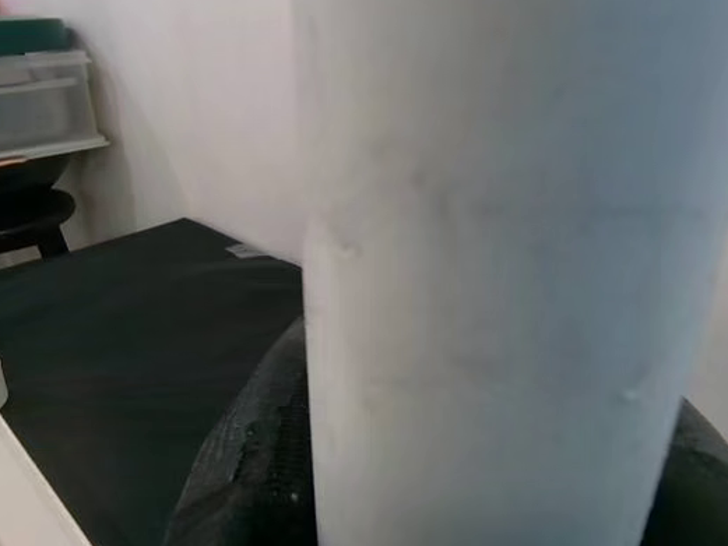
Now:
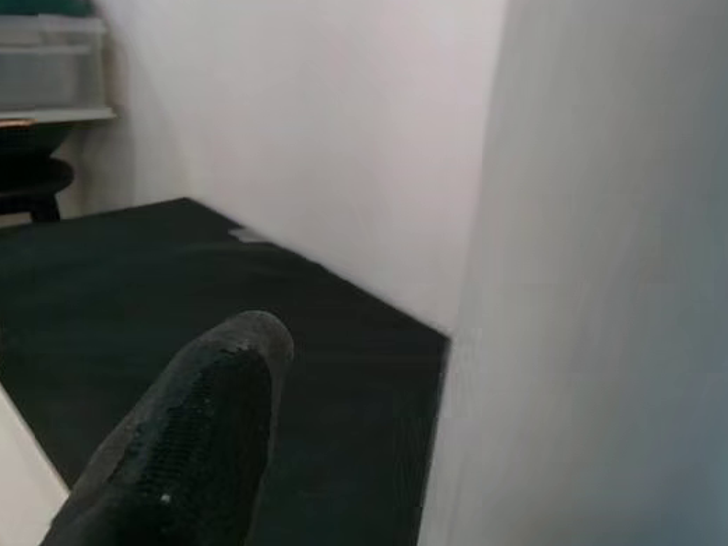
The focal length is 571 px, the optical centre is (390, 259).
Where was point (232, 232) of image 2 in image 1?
[229, 249]
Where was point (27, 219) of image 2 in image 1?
[36, 253]
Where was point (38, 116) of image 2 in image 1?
[34, 151]
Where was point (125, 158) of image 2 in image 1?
[123, 183]
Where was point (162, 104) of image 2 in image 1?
[152, 128]
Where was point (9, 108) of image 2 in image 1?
[5, 146]
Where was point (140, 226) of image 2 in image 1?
[141, 251]
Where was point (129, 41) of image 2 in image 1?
[114, 69]
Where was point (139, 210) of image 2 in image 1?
[139, 235]
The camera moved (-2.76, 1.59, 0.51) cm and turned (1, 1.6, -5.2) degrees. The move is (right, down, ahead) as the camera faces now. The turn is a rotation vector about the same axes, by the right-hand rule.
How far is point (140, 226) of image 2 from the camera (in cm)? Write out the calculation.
In image 1: (141, 251)
Lens distortion: small
Without the rotation = (141, 251) rotated by (-1, -1.6, 5.2) degrees = (123, 237)
Shift in x = 123 - 140 = -17 px
Pixels from centre = 123 - 390 = -267 px
Depth = (focal length * move right - pixels from centre * move ahead) / shift = (571 * (-2.76) - (-267) * 0.51) / (-17) = (-1575.96 - (-136.17)) / (-17) = -1439.79 / (-17) = 84.7 cm
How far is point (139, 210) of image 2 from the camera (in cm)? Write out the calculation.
In image 1: (139, 235)
Lens distortion: small
Without the rotation = (139, 235) rotated by (-1, -1.6, 5.2) degrees = (123, 221)
Shift in x = 123 - 139 = -16 px
Pixels from centre = 123 - 390 = -267 px
Depth = (focal length * move right - pixels from centre * move ahead) / shift = (571 * (-2.76) - (-267) * 0.51) / (-16) = (-1575.96 - (-136.17)) / (-16) = -1439.79 / (-16) = 90.0 cm
